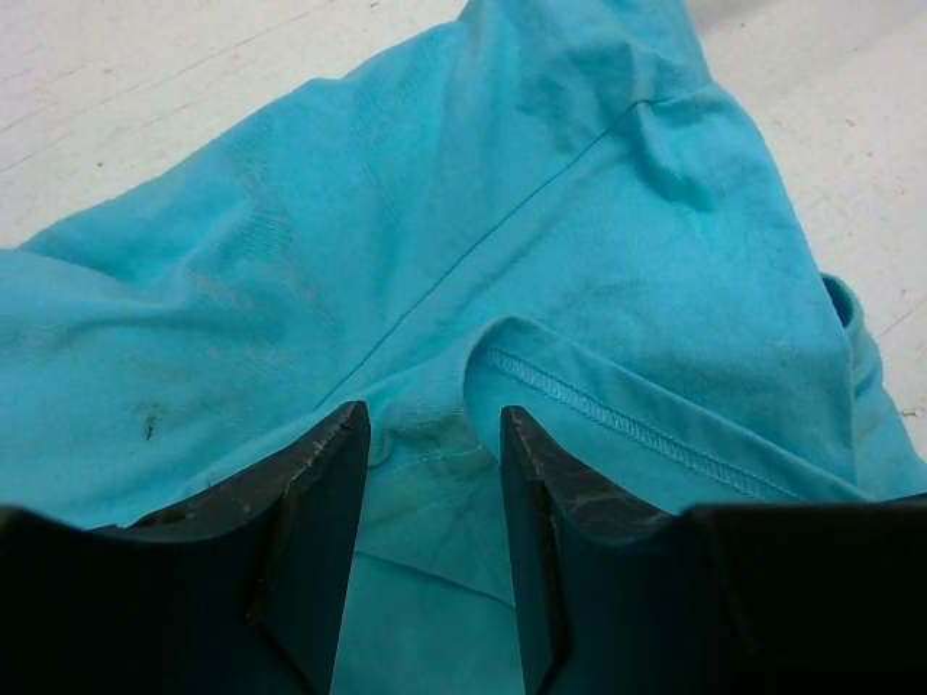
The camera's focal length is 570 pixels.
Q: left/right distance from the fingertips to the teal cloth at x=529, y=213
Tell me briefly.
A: 0.030 m right, roughly.
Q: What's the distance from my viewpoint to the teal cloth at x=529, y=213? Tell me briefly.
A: 0.187 m or so.
